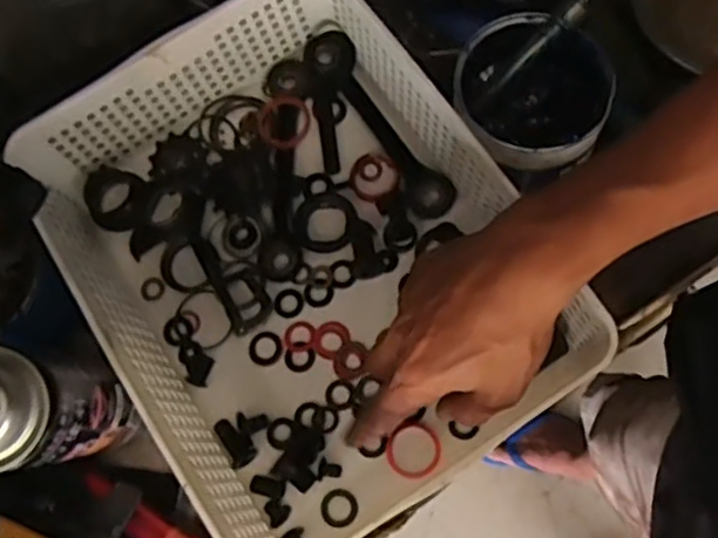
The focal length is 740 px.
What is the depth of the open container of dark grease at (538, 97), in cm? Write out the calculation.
Edge pixels: (452, 93), (615, 93)
True size ≈ 10.9 cm
Apparent size = 615 - 452 = 163 px
Depth = focal length * true size / apparent size = 740 * 10.9 / 163 = 49.5 cm
